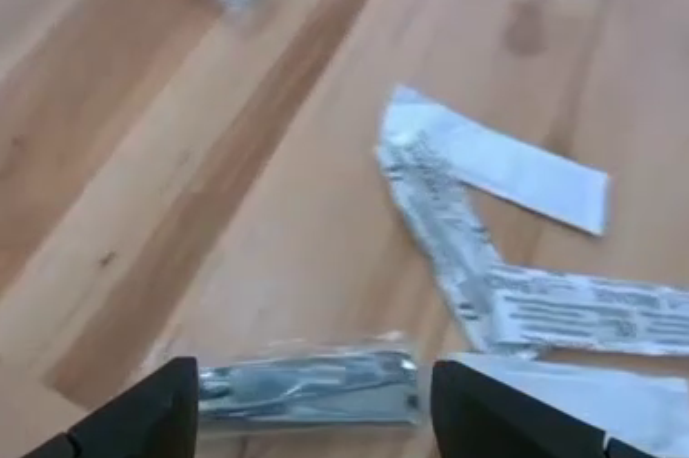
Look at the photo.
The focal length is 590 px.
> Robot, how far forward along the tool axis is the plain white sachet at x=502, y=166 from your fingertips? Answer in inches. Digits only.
5.0
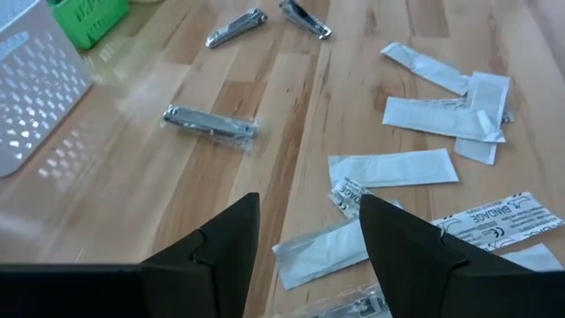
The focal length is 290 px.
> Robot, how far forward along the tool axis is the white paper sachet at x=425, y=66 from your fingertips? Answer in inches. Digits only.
7.5
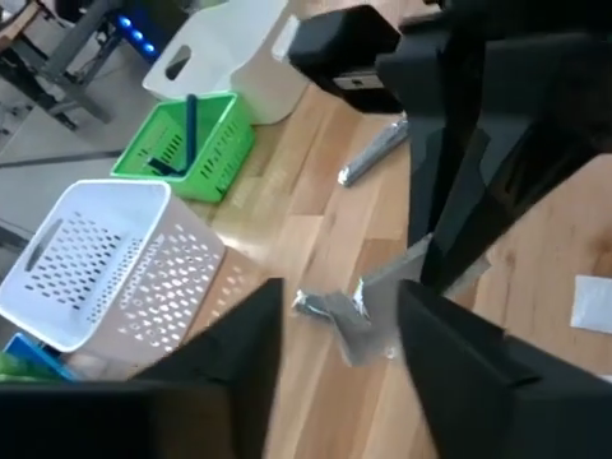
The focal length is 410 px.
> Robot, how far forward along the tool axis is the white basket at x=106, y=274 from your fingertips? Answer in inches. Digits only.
12.8
